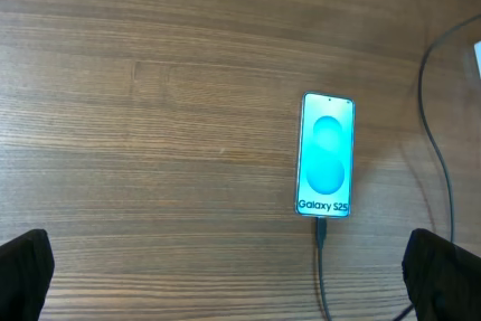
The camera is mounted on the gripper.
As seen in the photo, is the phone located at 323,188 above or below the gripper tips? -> In the photo, the phone located at 323,188 is above the gripper tips.
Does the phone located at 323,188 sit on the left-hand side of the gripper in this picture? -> no
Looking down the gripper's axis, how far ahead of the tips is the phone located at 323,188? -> 280 mm from the fingertips.
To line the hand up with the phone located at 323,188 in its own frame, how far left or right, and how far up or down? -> You'd move 110 mm to the right and 189 mm down.
